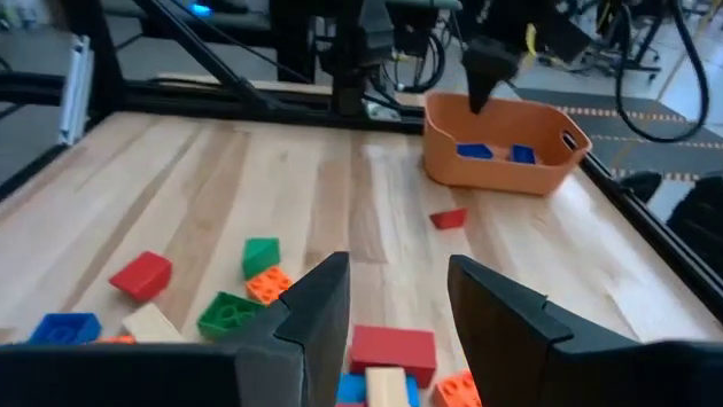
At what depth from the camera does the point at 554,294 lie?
358 millimetres

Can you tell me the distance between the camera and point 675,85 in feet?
12.027

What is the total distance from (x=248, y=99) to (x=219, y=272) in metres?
0.325

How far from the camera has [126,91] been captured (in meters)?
0.583

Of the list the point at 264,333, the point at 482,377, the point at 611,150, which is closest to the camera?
the point at 264,333

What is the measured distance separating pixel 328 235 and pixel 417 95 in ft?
1.418

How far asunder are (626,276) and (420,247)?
22.0 centimetres

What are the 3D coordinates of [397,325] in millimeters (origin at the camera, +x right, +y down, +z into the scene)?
(31, 104, 315)

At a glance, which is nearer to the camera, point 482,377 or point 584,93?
point 482,377

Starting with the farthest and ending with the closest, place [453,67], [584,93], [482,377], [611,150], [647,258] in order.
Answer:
1. [453,67]
2. [584,93]
3. [611,150]
4. [647,258]
5. [482,377]

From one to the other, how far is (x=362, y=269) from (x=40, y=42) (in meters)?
4.050

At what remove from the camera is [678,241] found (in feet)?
1.353

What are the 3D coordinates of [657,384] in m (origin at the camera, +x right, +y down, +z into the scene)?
(0.032, 0.019, 0.039)

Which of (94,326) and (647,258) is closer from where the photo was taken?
(94,326)

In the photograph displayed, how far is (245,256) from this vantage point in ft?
1.056

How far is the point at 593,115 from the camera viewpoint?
304.3 cm

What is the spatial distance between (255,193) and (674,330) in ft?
1.468

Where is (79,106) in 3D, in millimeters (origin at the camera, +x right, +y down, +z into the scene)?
(-381, -132, 504)

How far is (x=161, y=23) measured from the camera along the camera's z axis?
50.6cm

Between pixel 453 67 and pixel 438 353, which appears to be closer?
pixel 438 353

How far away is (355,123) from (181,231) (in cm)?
31.8

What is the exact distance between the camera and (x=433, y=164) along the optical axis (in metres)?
0.489

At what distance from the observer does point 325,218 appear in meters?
0.418
